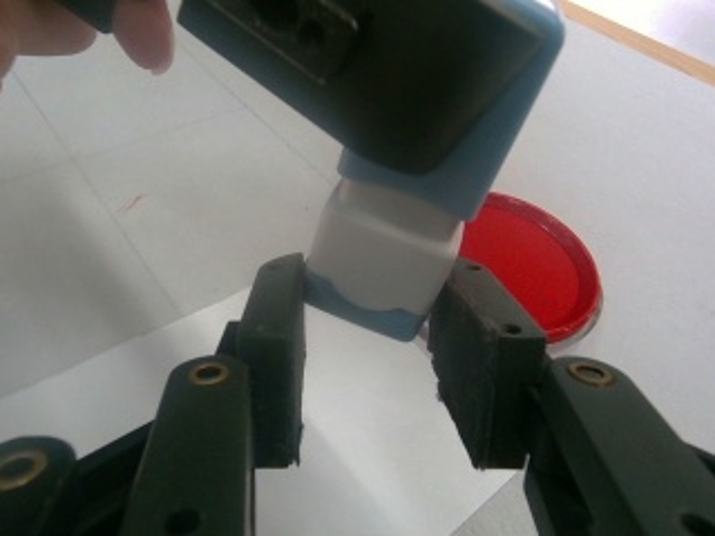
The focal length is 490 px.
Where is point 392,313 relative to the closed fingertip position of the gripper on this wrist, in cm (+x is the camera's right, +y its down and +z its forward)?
(0.5, 0.2, -2.6)

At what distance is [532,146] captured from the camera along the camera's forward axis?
272mm

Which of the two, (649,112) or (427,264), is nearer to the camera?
(427,264)

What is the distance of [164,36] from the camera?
92mm

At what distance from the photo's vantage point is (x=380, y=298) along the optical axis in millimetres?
86

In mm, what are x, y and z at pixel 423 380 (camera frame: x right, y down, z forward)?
(22, 39, 168)

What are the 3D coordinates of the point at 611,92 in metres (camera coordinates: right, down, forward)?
(0.165, -0.115, 0.327)

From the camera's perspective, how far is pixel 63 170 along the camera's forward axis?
8.05 inches

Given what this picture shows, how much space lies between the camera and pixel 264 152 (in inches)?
9.18

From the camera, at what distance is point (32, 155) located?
207mm

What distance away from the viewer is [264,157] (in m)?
0.231

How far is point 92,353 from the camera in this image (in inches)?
6.04

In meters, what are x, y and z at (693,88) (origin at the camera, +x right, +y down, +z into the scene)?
(0.230, -0.124, 0.348)

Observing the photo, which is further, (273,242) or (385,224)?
(273,242)

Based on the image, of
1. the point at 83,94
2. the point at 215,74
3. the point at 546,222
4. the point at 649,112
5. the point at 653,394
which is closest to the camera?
the point at 653,394

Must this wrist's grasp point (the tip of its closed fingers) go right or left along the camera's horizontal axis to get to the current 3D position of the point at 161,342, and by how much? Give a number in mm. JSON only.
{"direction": "left", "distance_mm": 67}

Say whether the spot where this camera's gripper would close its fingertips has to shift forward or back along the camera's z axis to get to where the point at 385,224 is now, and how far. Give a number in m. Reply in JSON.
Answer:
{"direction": "back", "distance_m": 0.033}

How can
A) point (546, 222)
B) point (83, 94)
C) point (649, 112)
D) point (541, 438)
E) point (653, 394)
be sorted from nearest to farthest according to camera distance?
point (541, 438)
point (653, 394)
point (546, 222)
point (83, 94)
point (649, 112)

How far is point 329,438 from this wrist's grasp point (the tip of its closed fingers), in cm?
6.0

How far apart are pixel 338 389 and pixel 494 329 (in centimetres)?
9.7

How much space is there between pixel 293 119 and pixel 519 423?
0.215 m

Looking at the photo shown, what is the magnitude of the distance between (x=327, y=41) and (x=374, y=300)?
45 mm

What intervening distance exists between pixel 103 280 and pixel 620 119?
301mm

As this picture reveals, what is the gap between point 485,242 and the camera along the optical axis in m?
0.199

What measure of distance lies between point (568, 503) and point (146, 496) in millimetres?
51

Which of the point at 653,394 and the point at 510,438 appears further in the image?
the point at 653,394

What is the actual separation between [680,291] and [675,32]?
152.3 cm
